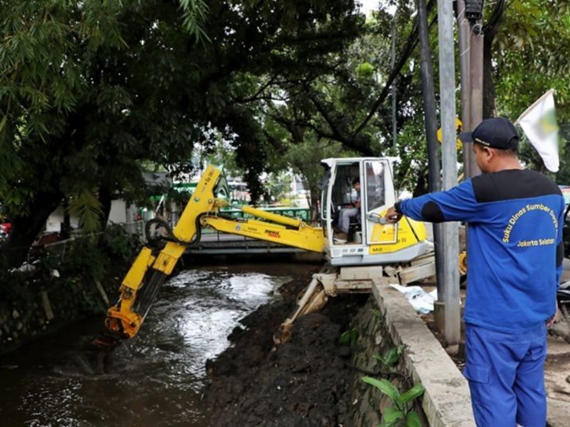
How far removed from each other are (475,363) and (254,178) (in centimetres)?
1230

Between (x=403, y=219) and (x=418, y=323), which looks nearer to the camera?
(x=418, y=323)

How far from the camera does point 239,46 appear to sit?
10275 mm

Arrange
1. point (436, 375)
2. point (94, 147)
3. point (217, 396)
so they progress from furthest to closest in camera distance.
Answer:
point (94, 147)
point (217, 396)
point (436, 375)

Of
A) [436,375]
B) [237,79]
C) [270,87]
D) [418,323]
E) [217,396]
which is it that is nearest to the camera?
[436,375]

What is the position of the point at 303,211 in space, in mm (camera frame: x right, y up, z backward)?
(851, 110, -22879)

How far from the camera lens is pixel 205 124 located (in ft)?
39.8

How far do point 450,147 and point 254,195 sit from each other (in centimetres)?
1088

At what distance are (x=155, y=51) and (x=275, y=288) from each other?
30.4 ft

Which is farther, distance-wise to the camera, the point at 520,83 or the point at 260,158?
the point at 260,158

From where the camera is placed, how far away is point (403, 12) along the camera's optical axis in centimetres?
1114

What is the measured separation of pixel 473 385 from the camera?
8.14 feet

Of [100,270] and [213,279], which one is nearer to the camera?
[100,270]

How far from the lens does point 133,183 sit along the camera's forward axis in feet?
30.6

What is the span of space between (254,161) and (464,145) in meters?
10.3

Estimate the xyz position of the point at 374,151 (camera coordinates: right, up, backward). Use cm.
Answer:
(300, 206, -1655)

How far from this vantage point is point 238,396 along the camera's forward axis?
6773 mm

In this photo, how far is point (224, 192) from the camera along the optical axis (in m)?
9.00

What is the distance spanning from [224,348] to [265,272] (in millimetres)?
9109

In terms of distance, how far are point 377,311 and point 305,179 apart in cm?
1647

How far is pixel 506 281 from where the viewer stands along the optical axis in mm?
2450

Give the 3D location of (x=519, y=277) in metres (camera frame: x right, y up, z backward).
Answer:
(1.16, -0.32, -2.44)

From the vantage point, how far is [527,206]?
2.44 metres
